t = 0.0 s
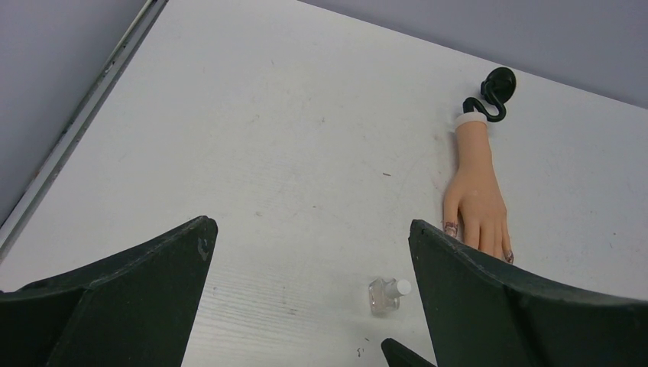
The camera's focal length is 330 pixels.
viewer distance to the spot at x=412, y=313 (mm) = 386
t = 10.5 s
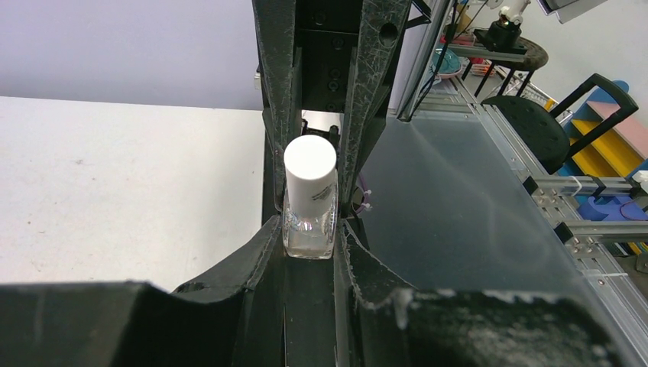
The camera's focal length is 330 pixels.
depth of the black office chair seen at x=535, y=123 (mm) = 1012
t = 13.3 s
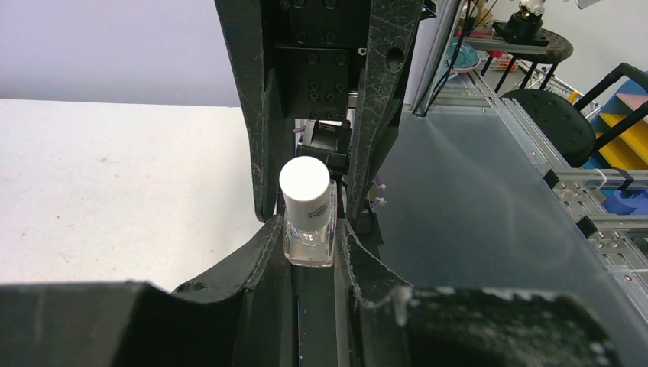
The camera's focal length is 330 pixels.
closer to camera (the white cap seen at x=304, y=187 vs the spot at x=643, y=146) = white cap seen at x=304, y=187
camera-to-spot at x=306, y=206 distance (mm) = 103
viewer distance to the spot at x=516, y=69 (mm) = 2167
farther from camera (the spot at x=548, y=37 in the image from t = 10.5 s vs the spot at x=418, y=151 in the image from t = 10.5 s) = spot at x=548, y=37 in the image from t = 10.5 s
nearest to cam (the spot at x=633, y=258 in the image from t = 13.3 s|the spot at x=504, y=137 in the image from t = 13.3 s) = spot at x=633, y=258 in the image from t = 13.3 s
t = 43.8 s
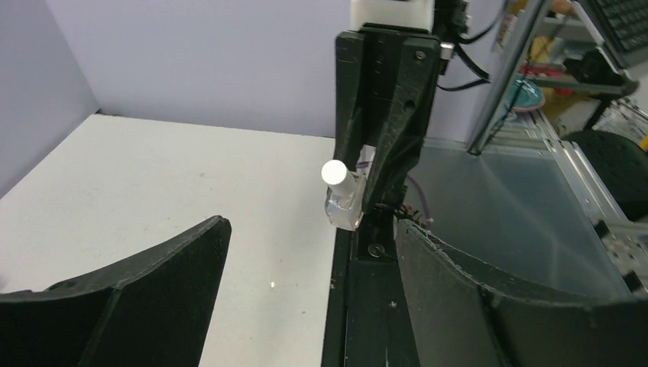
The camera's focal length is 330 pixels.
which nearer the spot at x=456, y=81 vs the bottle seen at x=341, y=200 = bottle seen at x=341, y=200
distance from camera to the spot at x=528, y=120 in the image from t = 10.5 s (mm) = 1020
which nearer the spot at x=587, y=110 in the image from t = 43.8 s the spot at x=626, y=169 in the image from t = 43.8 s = spot at x=626, y=169 in the image from t = 43.8 s
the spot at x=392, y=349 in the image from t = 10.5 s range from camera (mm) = 41
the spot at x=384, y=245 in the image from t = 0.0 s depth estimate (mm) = 422
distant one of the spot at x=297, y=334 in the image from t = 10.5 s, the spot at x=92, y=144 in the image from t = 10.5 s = spot at x=92, y=144 in the image from t = 10.5 s
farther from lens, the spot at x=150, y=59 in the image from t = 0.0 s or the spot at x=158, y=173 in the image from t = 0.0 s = spot at x=150, y=59 in the image from t = 0.0 s
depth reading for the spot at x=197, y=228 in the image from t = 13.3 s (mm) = 517
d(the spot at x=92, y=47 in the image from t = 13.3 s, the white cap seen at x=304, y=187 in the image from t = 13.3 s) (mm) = 796
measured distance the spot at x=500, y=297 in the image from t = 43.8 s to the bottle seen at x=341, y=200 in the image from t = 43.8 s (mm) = 158
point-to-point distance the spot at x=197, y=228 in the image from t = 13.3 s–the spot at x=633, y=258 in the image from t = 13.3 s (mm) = 728
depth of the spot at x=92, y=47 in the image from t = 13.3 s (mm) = 674
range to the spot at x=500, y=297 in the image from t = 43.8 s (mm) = 64
